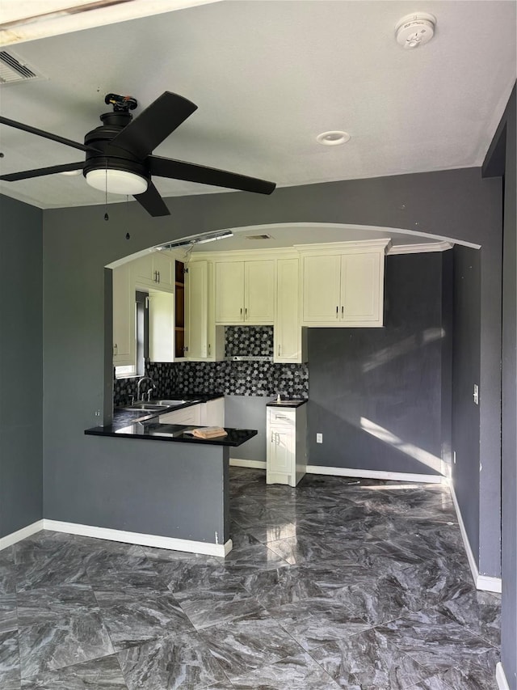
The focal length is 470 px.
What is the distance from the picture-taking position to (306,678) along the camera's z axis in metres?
2.12

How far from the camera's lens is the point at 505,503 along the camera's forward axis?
2.04m

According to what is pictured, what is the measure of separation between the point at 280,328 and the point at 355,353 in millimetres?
905

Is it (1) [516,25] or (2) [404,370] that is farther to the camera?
(2) [404,370]

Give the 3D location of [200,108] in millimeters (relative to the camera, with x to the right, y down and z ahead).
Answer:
(-268, -1096, 2195)

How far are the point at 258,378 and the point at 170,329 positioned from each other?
130cm

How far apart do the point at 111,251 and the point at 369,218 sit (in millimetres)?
1939

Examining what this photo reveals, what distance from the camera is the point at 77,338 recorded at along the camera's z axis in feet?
12.2

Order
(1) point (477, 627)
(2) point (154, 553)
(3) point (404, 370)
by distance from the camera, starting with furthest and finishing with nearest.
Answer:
(3) point (404, 370) > (2) point (154, 553) > (1) point (477, 627)

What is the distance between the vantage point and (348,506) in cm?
445

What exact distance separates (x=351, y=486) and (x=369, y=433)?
0.65 meters

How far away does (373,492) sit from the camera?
489 centimetres

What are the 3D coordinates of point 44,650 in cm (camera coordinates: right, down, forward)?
(-105, 149, 231)

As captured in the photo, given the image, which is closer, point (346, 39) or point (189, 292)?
point (346, 39)

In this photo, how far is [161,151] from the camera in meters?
2.71

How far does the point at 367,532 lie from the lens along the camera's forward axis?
12.6 feet

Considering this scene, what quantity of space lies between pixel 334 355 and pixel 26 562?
12.0 ft

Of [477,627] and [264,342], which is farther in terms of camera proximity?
[264,342]

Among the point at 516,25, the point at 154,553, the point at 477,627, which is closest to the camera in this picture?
the point at 516,25

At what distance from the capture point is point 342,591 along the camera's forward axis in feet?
9.50

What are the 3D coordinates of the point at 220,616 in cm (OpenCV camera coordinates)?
(-21, 150, 262)

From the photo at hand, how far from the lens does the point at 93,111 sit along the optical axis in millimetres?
2236

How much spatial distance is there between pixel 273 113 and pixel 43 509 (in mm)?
3405
